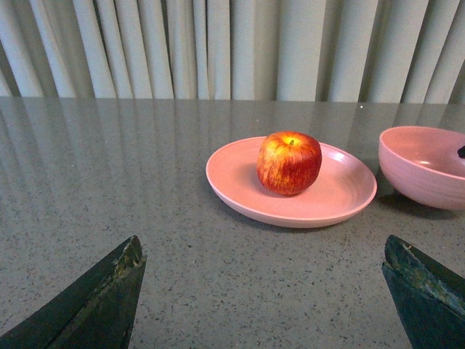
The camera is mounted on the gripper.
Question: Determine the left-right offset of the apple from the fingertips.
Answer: Should be 4.8 cm to the right.

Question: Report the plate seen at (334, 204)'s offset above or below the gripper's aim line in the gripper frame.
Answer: Shift 11.5 cm down.

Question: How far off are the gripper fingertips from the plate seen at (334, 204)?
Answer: The gap is 24.0 cm.

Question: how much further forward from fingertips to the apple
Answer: Around 18.5 cm forward.

